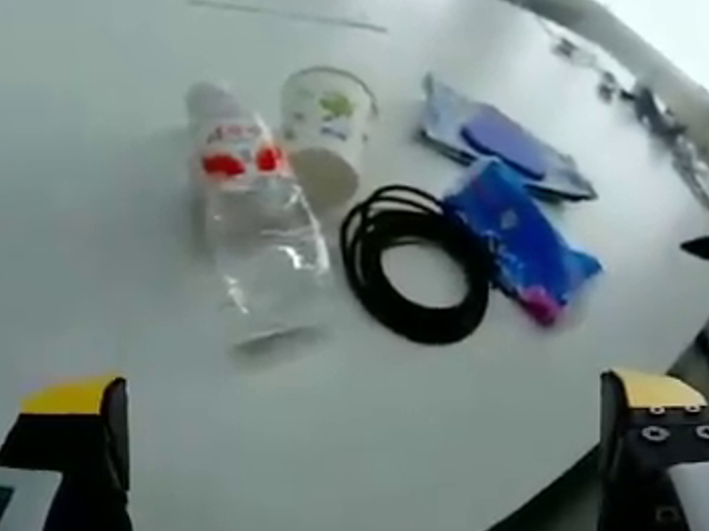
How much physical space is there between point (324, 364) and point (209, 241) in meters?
0.096

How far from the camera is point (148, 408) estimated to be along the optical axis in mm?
176

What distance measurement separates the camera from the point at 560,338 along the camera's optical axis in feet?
0.989

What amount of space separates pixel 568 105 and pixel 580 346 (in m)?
0.557

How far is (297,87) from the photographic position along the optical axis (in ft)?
0.906

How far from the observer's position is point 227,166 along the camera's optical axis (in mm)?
211

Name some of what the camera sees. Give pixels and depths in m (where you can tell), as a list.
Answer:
- paper cup (328, 122): 0.257 m
- blue packet (522, 237): 0.322 m
- white table (29, 164): 0.216 m
- clear plastic bottle (253, 217)
- coiled black cable (417, 263)

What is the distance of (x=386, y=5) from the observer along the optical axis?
0.649m

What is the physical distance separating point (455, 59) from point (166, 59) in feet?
1.443

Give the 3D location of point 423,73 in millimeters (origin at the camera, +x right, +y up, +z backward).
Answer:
(89, 242, -503)

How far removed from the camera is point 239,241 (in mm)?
225

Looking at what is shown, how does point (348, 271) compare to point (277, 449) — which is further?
point (348, 271)

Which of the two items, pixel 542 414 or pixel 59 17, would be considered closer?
pixel 542 414

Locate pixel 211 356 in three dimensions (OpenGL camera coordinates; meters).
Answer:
(-0.071, -0.047, -0.204)

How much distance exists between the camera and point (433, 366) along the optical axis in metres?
0.249

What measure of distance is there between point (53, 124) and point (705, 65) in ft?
8.797

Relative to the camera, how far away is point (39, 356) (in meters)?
0.164

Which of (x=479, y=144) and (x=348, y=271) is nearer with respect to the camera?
(x=348, y=271)
